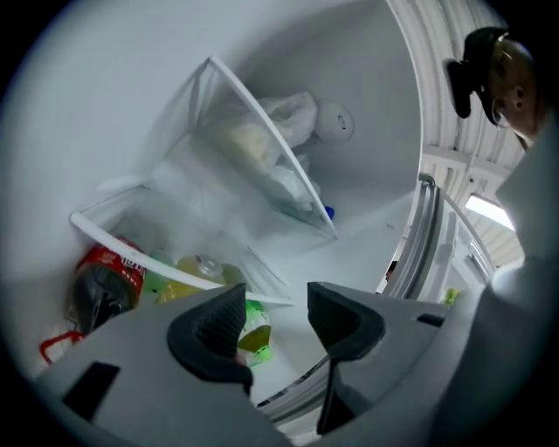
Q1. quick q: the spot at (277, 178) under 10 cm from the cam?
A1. No.

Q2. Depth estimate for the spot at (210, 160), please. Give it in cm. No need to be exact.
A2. 33

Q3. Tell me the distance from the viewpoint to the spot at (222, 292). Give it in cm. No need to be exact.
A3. 8

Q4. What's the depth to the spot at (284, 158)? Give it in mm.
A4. 286

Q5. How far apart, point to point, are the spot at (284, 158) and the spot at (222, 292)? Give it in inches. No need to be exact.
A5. 11

